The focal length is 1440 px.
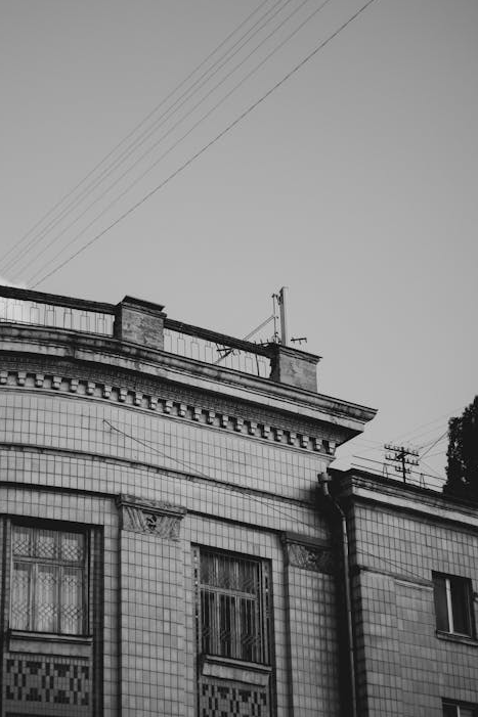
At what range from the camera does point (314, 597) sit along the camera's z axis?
94.7 ft

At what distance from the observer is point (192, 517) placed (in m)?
27.9

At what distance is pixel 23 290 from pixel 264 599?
770 cm

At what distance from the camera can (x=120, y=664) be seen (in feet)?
83.9

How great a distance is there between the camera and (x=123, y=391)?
27.8 metres

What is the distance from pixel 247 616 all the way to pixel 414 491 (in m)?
4.81

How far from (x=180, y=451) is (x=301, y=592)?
12.3 feet

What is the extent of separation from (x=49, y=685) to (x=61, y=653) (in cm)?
60

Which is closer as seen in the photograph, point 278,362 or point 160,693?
point 160,693

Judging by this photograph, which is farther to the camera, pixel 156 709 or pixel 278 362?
pixel 278 362

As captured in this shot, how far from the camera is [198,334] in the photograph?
97.6 feet

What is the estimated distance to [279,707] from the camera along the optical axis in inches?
1081

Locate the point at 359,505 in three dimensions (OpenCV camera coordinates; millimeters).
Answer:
(2490, 3038, 29638)

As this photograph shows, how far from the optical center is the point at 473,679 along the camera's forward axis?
98.4 ft

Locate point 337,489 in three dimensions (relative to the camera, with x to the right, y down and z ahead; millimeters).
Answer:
(2039, 2719, 29841)

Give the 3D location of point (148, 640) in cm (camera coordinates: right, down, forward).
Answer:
(-163, 511, 2604)

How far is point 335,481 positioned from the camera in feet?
98.3

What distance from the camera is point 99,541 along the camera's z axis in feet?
87.4

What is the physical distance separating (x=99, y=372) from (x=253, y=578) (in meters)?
5.13

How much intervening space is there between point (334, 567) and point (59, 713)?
22.8 ft
